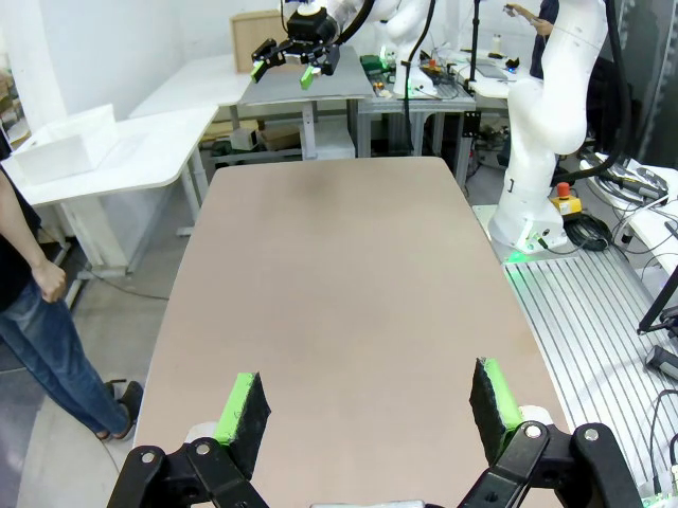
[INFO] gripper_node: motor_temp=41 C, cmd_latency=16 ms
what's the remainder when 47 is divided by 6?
The remainder is 5.
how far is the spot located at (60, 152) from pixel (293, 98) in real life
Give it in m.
1.06 m
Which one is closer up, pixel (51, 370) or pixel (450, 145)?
pixel (51, 370)
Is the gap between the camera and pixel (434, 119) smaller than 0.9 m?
no
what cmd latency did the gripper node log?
16 ms
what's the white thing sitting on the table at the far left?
It's a white open-topped box or bin.
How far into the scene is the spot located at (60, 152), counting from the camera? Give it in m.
1.00 m
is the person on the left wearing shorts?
No, they're wearing long blue jeans.
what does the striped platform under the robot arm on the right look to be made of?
It looks like metal, probably aluminum.
